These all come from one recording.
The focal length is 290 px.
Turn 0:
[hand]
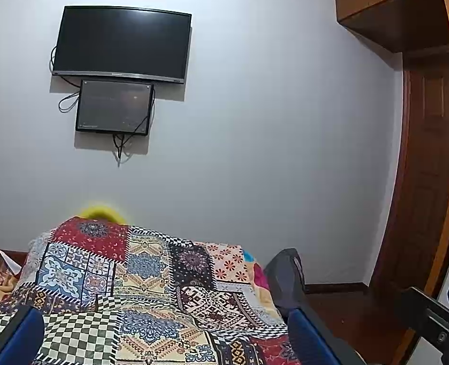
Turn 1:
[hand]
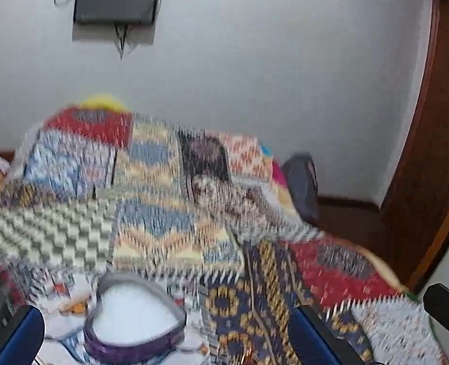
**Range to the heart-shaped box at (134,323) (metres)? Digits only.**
0.25

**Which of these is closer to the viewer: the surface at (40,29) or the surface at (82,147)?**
surface at (82,147)

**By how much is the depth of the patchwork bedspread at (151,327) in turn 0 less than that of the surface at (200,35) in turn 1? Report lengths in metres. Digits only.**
0.92

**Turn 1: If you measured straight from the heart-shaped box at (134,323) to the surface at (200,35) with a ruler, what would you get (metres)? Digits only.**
1.45

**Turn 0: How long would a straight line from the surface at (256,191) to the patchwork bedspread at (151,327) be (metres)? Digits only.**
1.39

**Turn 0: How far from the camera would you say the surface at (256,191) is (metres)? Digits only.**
1.80

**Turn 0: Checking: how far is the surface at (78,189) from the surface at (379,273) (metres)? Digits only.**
2.23

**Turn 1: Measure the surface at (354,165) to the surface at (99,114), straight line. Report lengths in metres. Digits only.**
1.80

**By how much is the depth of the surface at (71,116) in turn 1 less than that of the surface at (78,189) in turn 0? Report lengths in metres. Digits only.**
0.76

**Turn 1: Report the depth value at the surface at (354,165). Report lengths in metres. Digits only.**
2.01

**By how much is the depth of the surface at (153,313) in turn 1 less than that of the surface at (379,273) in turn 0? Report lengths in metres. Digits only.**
1.77

